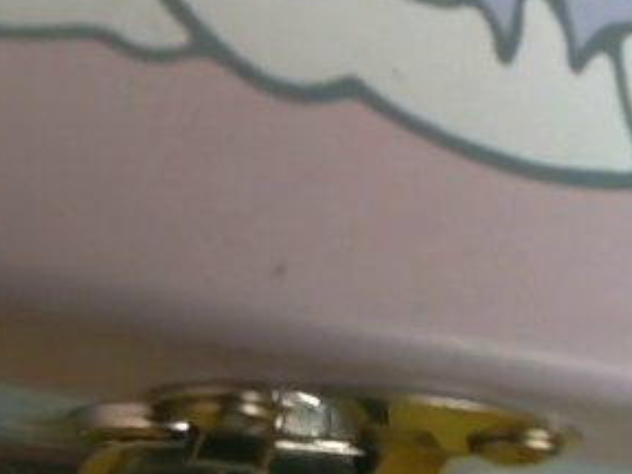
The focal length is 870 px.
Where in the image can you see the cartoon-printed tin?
(253,128)

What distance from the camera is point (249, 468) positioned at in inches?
2.44

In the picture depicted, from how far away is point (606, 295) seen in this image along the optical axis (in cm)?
5.5

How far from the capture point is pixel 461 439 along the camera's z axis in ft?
0.210

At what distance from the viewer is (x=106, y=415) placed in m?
0.060

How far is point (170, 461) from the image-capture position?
62mm

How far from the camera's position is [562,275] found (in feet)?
0.176

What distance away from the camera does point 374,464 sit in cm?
6.9

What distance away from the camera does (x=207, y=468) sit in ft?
0.204
